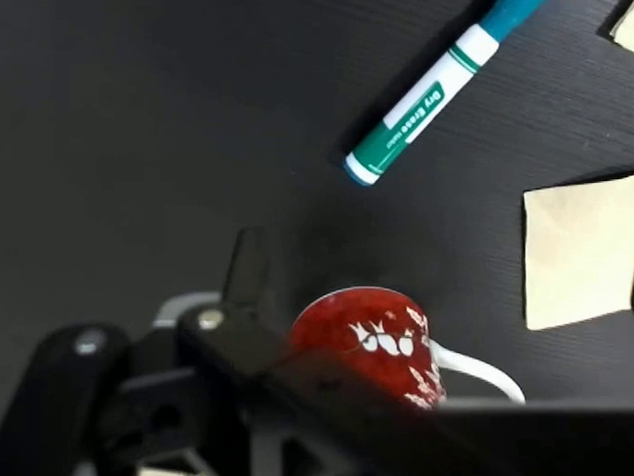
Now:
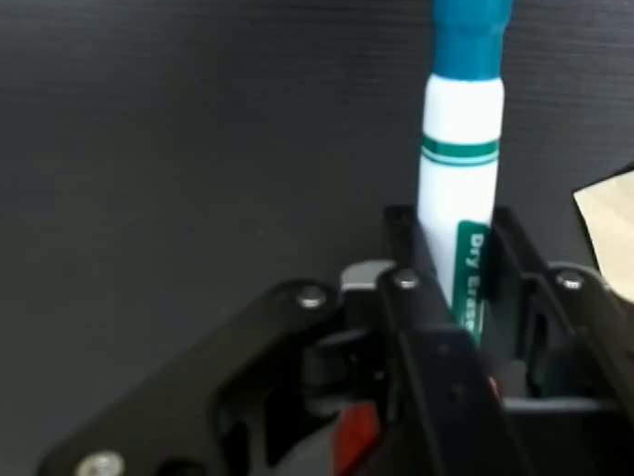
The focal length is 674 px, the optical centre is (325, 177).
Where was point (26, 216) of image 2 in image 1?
[117, 118]
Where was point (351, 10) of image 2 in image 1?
[416, 26]
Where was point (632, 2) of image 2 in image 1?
[602, 69]
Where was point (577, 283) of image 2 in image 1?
on the gripper
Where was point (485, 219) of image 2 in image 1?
moved
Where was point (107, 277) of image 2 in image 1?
[163, 180]
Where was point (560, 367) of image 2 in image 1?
on the gripper
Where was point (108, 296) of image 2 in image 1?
[159, 196]
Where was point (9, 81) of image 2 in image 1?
[144, 12]
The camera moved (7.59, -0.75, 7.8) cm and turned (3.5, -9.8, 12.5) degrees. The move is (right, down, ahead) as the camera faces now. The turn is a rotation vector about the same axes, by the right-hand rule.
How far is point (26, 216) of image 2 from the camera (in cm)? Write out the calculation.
Same point in image 1: (117, 118)
Lens distortion: small
Corrected for the turn = (117, 118) rotated by (-3.5, 9.8, -12.5) degrees = (234, 193)
Shift in x = 234 - 26 = 208 px
Pixels from centre = 234 - 325 = -91 px
Depth = (focal length × move right - pixels from centre × move ahead) / shift = (674 × 7.59 - (-91) × 7.8) / 208 = (5115.66 - (-709.8)) / 208 = 5825.46 / 208 = 28.0 cm
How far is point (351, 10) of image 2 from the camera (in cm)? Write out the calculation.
Same point in image 1: (416, 26)
Lens distortion: small
Corrected for the turn = (416, 26) rotated by (-3.5, 9.8, -12.5) degrees = (503, 35)
Shift in x = 503 - 351 = 152 px
Pixels from centre = 503 - 325 = 178 px
Depth = (focal length × move right - pixels from centre × move ahead) / shift = (674 × 7.59 - 178 × 7.8) / 152 = (5115.66 - 1388.4) / 152 = 3727.26 / 152 = 24.5 cm
